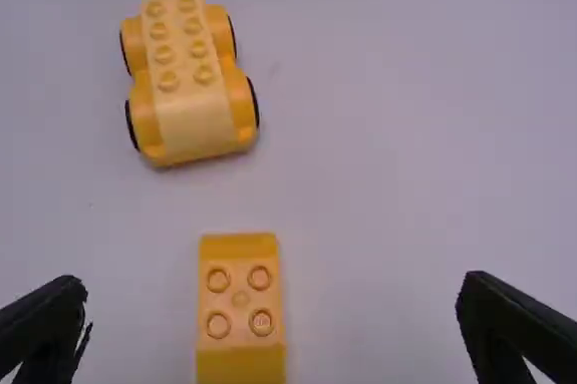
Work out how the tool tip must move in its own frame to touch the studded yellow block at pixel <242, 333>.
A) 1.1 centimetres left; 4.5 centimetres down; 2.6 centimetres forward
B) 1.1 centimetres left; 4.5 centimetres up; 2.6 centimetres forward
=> A
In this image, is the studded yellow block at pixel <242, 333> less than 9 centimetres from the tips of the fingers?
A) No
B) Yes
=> B
